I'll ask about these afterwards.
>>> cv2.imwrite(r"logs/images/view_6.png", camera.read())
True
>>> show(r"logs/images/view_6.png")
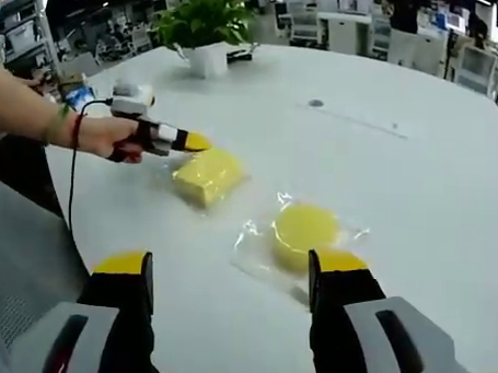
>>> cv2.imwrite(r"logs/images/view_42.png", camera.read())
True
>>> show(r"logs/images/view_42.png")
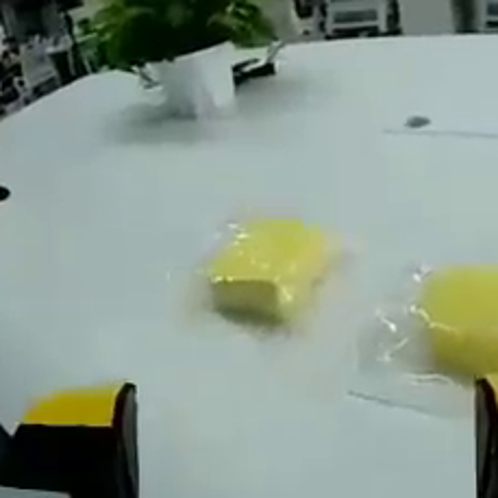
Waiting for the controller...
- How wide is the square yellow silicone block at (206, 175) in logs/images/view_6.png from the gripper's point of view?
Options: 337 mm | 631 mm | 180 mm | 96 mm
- 96 mm
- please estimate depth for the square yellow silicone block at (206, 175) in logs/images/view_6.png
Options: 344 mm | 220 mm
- 344 mm
